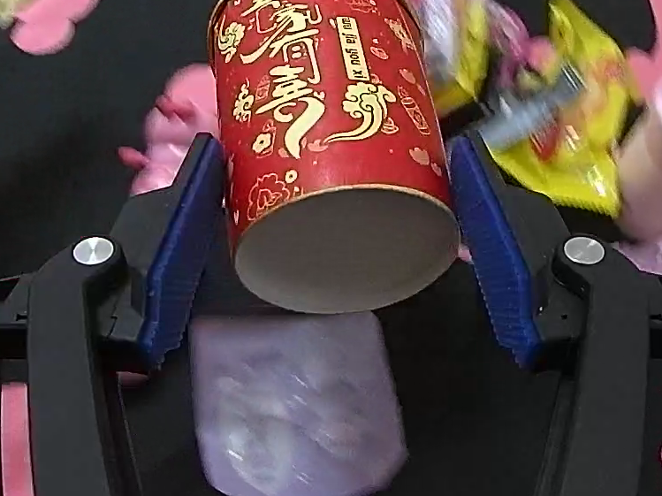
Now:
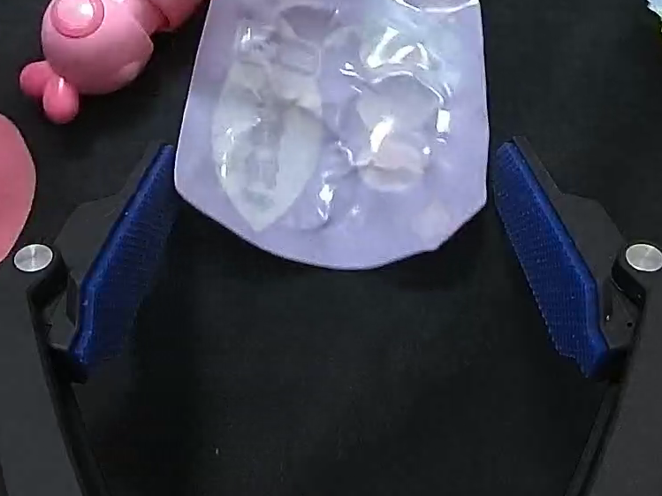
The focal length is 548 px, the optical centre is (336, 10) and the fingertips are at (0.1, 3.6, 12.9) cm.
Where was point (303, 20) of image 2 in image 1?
[259, 362]
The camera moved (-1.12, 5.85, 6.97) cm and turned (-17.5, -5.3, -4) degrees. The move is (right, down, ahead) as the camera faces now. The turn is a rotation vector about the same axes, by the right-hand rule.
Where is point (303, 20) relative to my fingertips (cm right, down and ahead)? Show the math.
Match in image 1: (259, 362)
Lens distortion: too large to triangulate
Depth ≈ 14.0 cm
Right of the camera = (x - centre x) × depth / focal length = (303 - 336) × 14.0 / 548 = -0.8 cm
Down from the camera = (y - centre y) × depth / focal length = (20 - 10) × 14.0 / 548 = 0.3 cm
Offset = (right, down, depth) - fingertips = (-0.8, 0.3, 14.0) - (0.1, 3.6, 12.9) = (-0.9, -3.3, 1.1) cm
If I closed now, would that point be between the fingertips? no
